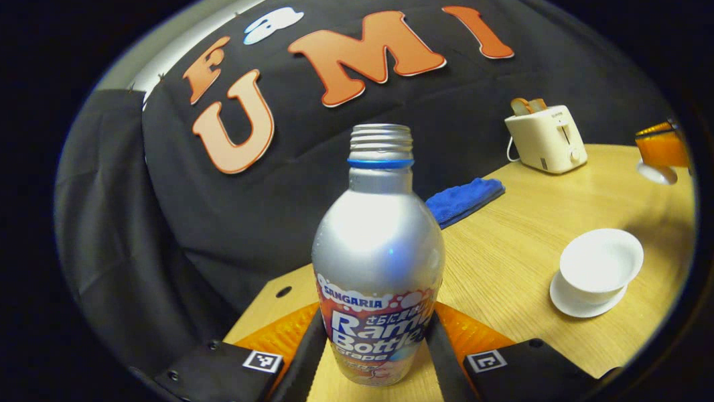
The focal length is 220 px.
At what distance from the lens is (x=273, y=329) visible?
0.093 m

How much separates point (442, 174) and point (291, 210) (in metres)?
0.424

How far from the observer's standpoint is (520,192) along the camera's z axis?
1.194ft

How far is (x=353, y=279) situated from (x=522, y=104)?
59.7cm

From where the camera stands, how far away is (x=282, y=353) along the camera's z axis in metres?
0.071

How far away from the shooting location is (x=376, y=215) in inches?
3.18

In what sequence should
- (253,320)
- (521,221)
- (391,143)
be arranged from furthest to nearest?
(253,320), (521,221), (391,143)

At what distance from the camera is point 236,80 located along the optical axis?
19.42 inches

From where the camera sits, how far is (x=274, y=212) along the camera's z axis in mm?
581

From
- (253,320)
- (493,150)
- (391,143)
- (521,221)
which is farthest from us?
(493,150)

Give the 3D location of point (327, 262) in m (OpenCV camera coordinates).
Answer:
(-0.012, 0.028, 0.083)

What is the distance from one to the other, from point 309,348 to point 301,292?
0.403 metres

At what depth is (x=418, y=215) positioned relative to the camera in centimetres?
8.4

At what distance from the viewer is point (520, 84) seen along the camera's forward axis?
1.322 ft

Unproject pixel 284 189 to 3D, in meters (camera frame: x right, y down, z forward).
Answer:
(-0.197, -0.036, 0.563)

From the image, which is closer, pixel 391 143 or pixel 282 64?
pixel 391 143

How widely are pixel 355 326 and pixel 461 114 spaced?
0.588m

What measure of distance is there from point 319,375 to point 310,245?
45.2 centimetres

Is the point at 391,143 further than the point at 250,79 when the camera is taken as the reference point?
No

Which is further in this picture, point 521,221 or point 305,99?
point 305,99

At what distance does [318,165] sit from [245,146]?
232 mm

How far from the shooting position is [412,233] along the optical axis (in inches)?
3.10

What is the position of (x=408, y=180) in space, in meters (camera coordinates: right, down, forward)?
(0.021, -0.010, 0.088)
